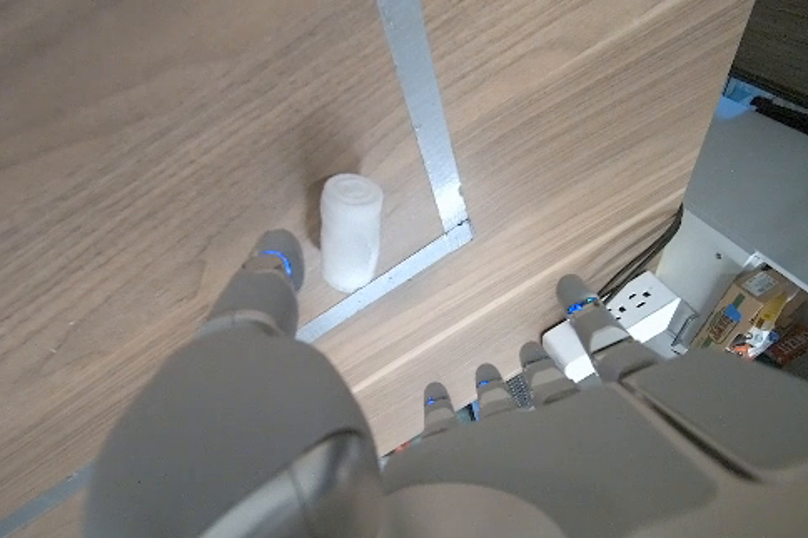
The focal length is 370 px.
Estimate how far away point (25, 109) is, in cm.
13.6
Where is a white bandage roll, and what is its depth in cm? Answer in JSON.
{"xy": [353, 197], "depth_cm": 18.3}
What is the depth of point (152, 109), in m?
0.151
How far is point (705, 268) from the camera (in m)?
1.334
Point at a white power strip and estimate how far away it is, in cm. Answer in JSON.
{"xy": [641, 306], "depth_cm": 40.5}
